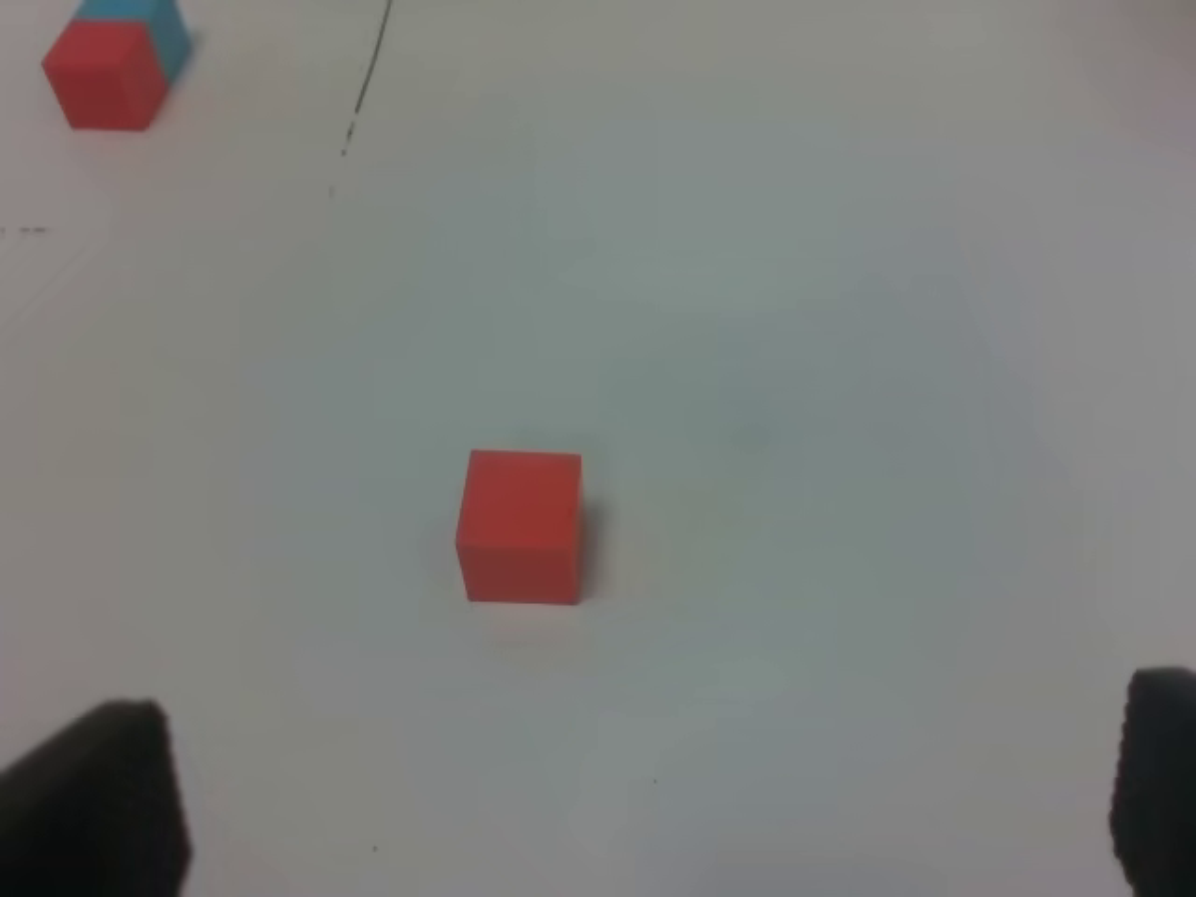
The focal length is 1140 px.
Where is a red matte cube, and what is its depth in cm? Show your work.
Pixel: (520, 505)
Edges: (518, 453), (518, 600)
Size in pixels = 600 - 453 = 147 px
True size ≈ 5.3 cm
Distance = focal length * true size / size in pixels = 1140 * 5.3 / 147 = 41.1 cm
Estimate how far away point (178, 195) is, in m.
0.554
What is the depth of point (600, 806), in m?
0.363
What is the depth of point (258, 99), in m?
0.604
